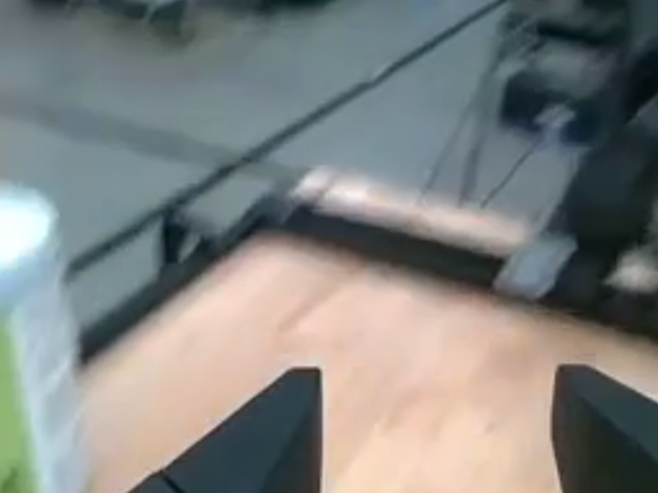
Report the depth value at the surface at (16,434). 51.8 centimetres
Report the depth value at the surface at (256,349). 76.1 centimetres
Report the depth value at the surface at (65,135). 343.6 centimetres
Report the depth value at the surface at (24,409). 51.4 centimetres
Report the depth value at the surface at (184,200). 297.5 centimetres
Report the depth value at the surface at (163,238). 90.9 centimetres
